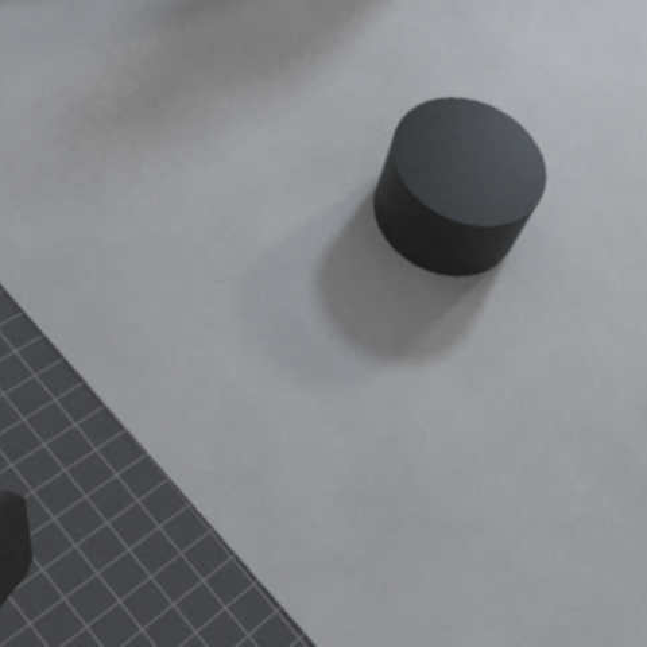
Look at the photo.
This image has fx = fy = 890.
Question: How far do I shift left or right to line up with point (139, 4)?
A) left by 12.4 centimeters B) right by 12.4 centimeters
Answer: A

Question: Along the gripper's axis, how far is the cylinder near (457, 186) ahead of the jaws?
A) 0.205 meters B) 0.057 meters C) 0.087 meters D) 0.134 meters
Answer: A

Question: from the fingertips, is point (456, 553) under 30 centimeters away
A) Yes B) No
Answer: A

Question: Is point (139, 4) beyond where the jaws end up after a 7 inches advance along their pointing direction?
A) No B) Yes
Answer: B

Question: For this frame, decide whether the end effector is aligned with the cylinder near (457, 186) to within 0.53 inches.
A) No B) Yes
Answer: A

